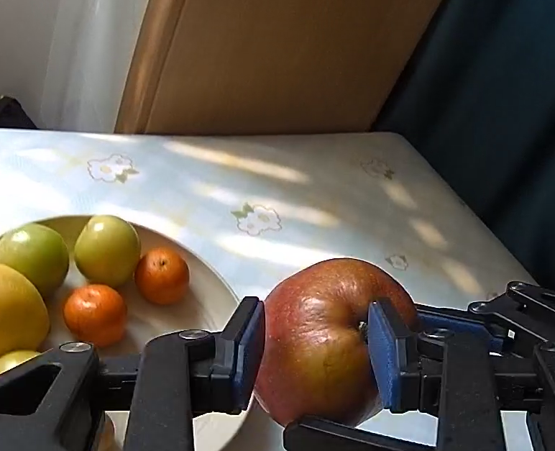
(1) Which has the larger depth value, the spot at pixel (85, 75) or the spot at pixel (282, 359)?
Solution: The spot at pixel (85, 75) is further.
(2) Estimate depth: the spot at pixel (184, 29).
Solution: Its depth is about 47.9 cm.
(3) Does the camera see the spot at pixel (60, 439) at a greater distance than the spot at pixel (177, 145)? (yes/no)
Solution: no
(4) how far away is the spot at pixel (364, 85) from the camera in this shot
Solution: Roughly 64.5 cm from the viewpoint.
(5) I need to know if the spot at pixel (126, 321) is closer than 20 cm to the camera. (yes/no)
Solution: no
(6) how far between the spot at pixel (177, 145) and the spot at pixel (85, 75)
Solution: That's roughly 35.1 cm.
